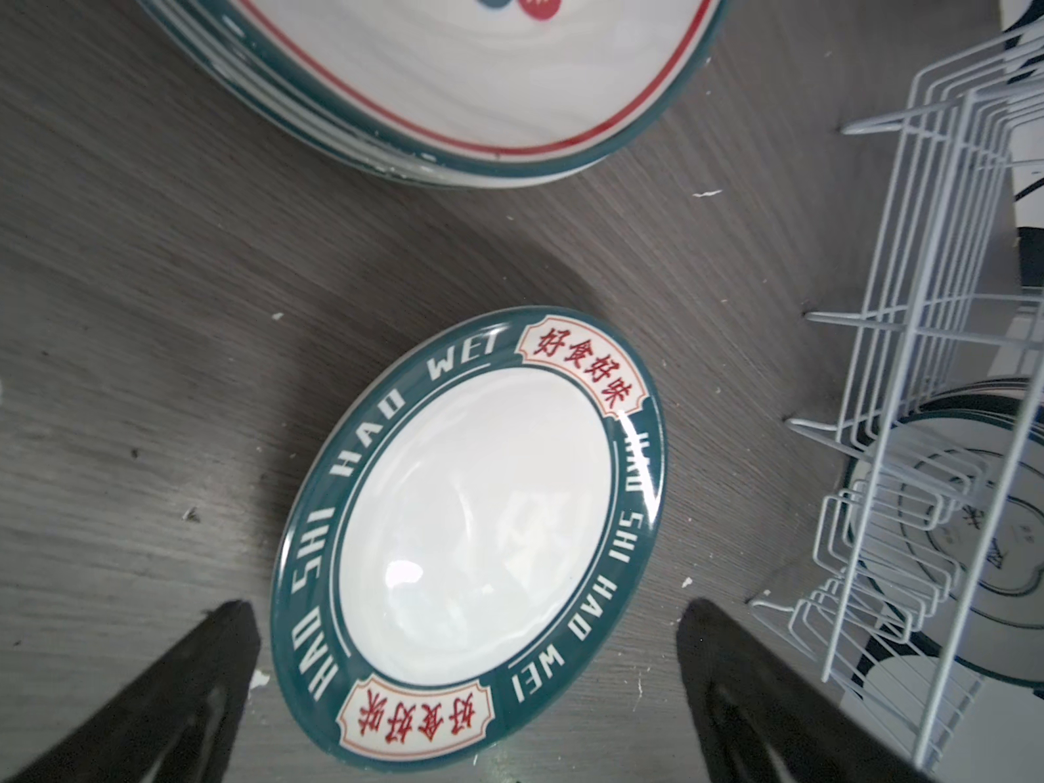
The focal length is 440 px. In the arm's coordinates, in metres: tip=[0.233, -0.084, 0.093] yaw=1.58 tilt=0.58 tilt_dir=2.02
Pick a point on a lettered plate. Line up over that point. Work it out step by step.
Lettered plate: pixel (469, 537)
Spot straight below the gripper: (367, 507)
Gap right in the image ≈ 0.042 m
Gap up in the image ≈ -0.025 m
Image right, in the arm's axes = (cos(yaw), sin(yaw)) = (cos(1.58), sin(1.58)) = (-0.009, 1.000)
Image up, in the arm's axes = (-sin(yaw), cos(yaw)) = (-1.000, -0.009)
Move = gap right × image right + gap up × image up = 0.042 × (-0.009, 1.000) + (-0.025) × (-1.000, -0.009) = (0.025, 0.042) m
New position = tip + move = (0.233, -0.084) + (0.025, 0.042) = (0.258, -0.042) m
Distance to move = √(0.025² + 0.042²) = 0.049 m
Already lined up (within 0.02 m)? 0.049 ≥ 0.02, so no
